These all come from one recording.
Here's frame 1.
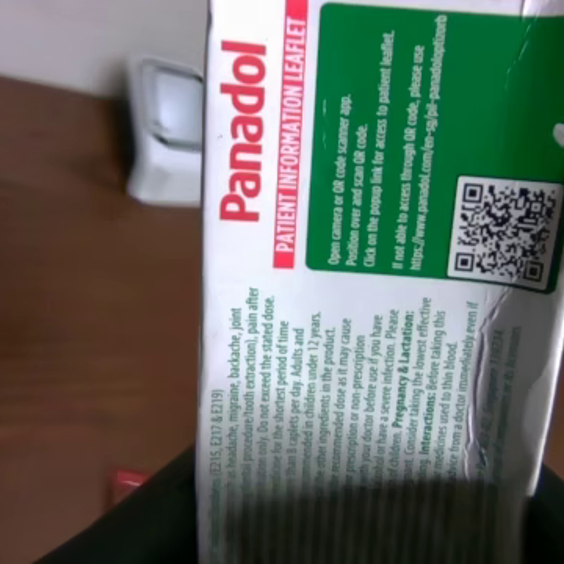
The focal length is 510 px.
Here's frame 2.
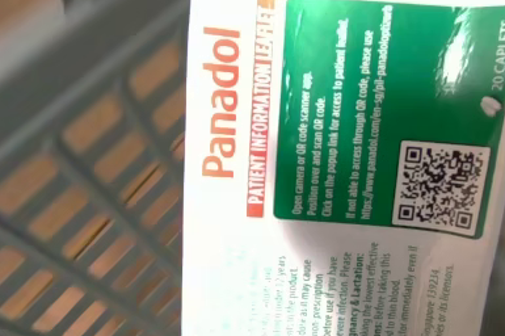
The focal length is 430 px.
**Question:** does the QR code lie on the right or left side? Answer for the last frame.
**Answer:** right

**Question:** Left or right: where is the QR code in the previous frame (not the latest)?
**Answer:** right

